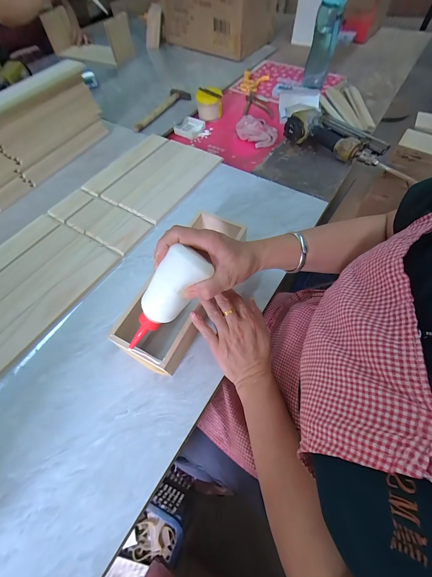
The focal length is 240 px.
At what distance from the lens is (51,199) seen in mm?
601

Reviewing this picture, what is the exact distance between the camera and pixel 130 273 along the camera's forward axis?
0.45 metres

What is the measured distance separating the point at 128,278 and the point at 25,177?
1.338ft

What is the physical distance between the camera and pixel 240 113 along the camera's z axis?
81.4cm

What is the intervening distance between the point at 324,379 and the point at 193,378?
0.21 meters

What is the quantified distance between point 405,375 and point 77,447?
389mm

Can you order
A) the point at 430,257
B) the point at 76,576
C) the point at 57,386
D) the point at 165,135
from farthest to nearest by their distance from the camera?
the point at 165,135 → the point at 57,386 → the point at 76,576 → the point at 430,257

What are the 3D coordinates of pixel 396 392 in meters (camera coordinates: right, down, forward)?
(0.115, 0.066, 0.150)

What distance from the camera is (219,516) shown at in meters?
0.83

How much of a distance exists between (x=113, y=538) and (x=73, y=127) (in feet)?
2.82

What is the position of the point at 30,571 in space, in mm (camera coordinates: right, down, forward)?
(-209, 319, 267)

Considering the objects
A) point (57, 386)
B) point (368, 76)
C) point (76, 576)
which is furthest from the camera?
point (368, 76)

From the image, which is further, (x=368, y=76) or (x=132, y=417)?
(x=368, y=76)

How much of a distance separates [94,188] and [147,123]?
0.32 meters

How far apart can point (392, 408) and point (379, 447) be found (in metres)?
0.02

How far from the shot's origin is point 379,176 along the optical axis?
33.43 inches

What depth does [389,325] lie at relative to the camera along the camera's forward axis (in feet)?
0.58

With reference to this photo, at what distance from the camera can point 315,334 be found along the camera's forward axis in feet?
0.80

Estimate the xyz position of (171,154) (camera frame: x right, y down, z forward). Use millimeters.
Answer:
(-119, -361, 636)

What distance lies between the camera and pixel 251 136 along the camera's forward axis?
69.1cm

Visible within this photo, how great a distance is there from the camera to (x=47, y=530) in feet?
0.93

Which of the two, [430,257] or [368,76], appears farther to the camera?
[368,76]

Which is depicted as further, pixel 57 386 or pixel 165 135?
pixel 165 135
